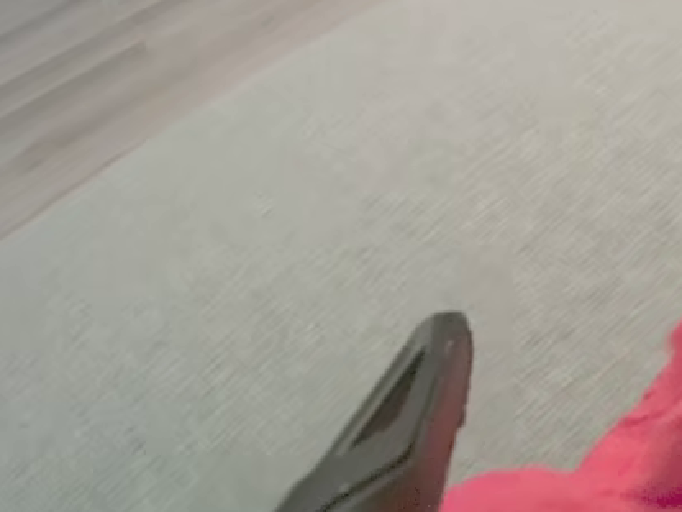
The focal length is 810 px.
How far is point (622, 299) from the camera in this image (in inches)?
8.44

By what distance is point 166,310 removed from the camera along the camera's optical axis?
12.97 inches

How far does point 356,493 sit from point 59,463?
236 millimetres

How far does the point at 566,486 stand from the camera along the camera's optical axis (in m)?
0.131

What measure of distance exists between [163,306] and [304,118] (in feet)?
0.385

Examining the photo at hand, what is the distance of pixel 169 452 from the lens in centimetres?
27.1

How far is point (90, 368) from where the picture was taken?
329 millimetres

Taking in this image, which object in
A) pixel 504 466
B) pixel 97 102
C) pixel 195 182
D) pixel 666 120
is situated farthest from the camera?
pixel 97 102

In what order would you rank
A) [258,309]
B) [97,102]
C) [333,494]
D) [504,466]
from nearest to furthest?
[333,494], [504,466], [258,309], [97,102]

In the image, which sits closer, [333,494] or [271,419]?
[333,494]

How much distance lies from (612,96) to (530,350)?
0.411 feet

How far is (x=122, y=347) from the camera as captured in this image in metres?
0.327

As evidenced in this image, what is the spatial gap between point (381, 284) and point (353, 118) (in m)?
0.127

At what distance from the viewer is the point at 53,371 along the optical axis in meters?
0.342

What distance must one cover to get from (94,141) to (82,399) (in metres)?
1.309

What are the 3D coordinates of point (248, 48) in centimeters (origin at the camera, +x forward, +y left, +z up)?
(161.2, 15.7, 37.8)

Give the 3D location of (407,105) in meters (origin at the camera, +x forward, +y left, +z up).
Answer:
(0.364, -0.028, 0.065)

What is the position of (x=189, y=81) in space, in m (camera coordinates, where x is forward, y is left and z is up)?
(1.600, 0.252, 0.309)

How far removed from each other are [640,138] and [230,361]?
6.08 inches

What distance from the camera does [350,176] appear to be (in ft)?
1.105

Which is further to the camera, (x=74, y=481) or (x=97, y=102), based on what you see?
(x=97, y=102)

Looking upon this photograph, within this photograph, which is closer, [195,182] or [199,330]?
[199,330]

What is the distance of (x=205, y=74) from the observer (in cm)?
159.4
